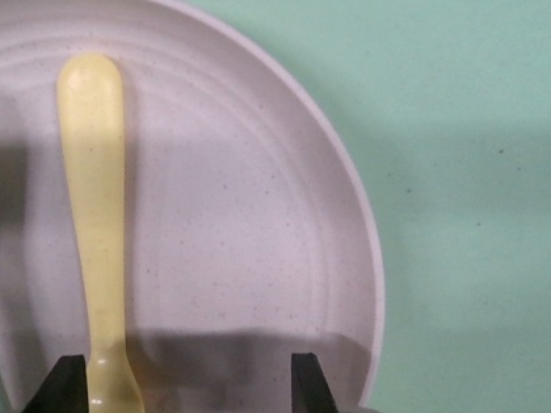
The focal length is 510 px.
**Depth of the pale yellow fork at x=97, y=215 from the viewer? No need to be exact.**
roughly 0.16 m

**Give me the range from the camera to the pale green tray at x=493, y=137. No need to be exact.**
roughly 0.18 m

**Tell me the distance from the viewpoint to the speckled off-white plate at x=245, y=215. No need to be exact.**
roughly 0.18 m

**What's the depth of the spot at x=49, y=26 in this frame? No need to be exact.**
roughly 0.15 m

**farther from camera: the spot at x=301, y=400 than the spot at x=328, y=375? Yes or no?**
no

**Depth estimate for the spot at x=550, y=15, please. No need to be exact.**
roughly 0.17 m

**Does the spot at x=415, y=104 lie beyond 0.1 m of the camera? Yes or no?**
yes

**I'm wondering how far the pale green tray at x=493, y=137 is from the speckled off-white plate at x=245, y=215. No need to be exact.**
roughly 0.09 m

